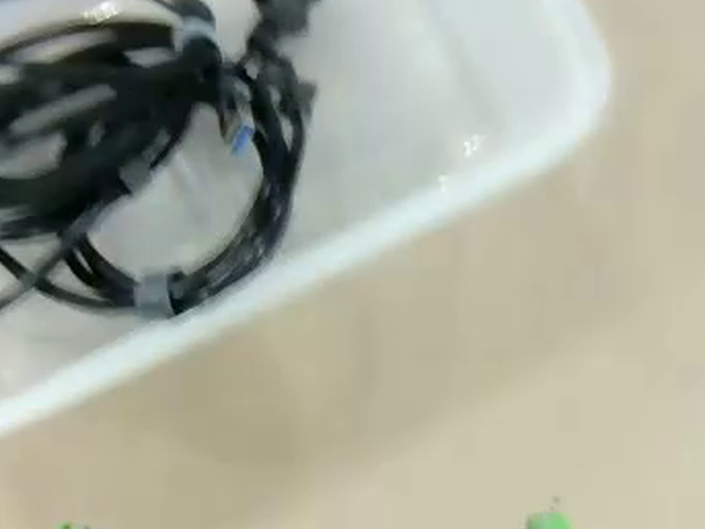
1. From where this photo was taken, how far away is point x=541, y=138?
285 millimeters
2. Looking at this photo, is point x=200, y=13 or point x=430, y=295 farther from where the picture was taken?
point x=430, y=295
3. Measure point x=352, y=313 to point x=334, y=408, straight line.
48 millimeters
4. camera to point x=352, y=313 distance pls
374 millimeters
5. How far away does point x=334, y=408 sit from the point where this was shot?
366 millimeters
